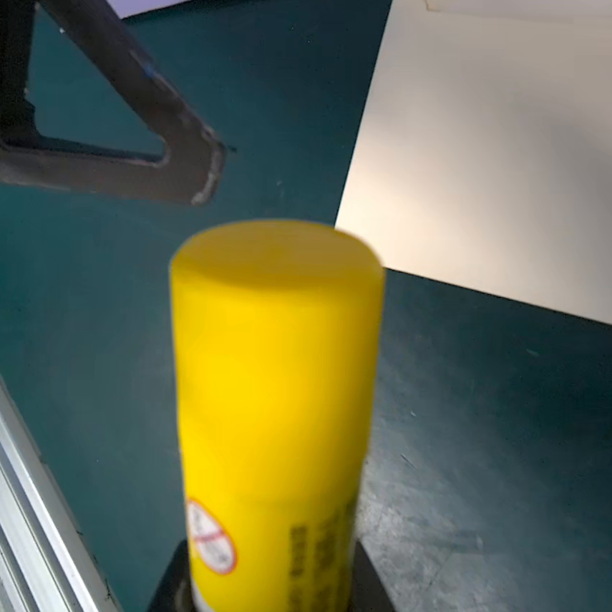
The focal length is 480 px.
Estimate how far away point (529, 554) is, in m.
0.162
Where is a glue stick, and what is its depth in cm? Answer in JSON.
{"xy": [275, 285], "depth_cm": 5.4}
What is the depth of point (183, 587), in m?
0.071
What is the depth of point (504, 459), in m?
0.168
